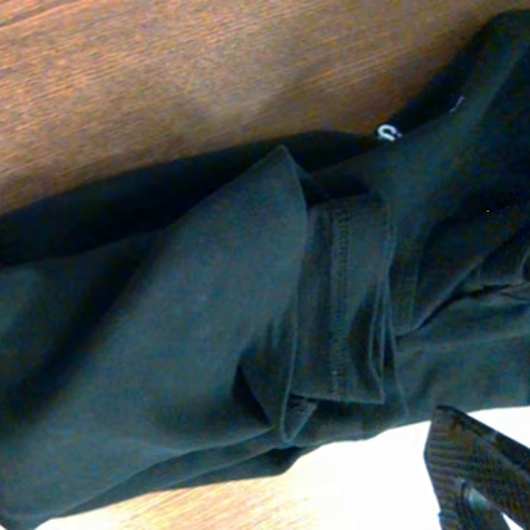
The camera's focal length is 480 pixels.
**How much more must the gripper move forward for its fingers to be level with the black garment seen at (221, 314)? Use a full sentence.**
The gripper's remaining advance to be level with the black garment seen at (221, 314) is 0.08m.

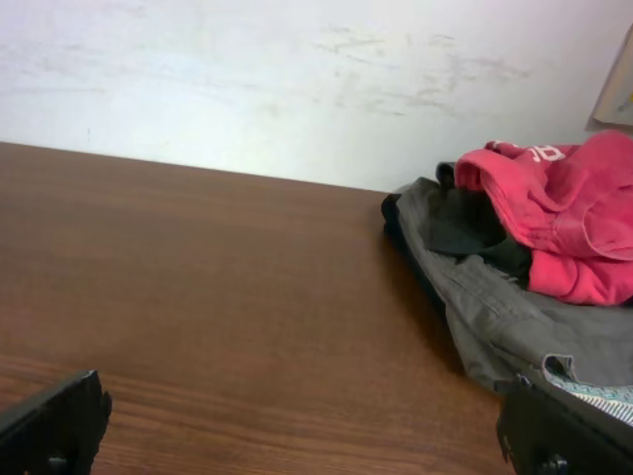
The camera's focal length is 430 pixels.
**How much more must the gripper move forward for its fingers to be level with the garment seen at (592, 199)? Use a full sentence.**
The gripper's remaining advance to be level with the garment seen at (592, 199) is 0.28m.

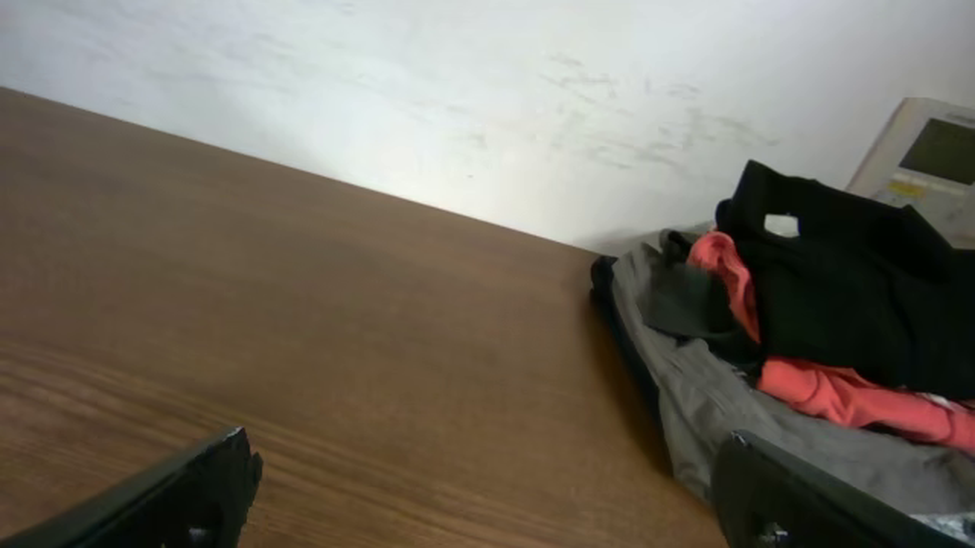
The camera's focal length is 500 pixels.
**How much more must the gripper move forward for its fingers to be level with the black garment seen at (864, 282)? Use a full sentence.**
The gripper's remaining advance to be level with the black garment seen at (864, 282) is 0.23m.

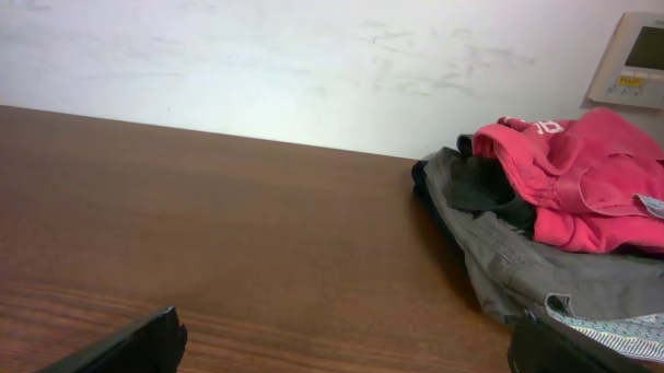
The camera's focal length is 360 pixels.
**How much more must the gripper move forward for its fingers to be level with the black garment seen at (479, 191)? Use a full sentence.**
The gripper's remaining advance to be level with the black garment seen at (479, 191) is 0.27m.

